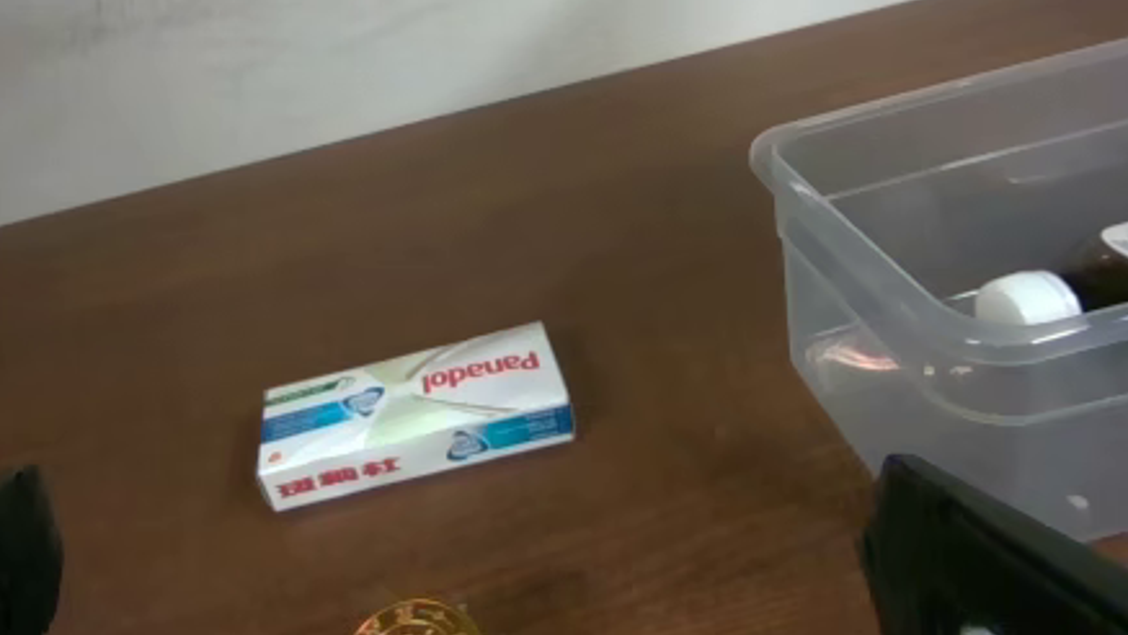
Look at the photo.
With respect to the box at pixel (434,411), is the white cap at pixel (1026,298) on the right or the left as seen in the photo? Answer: right
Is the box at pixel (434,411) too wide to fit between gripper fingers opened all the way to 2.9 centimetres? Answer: yes
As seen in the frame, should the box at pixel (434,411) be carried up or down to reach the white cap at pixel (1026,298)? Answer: up
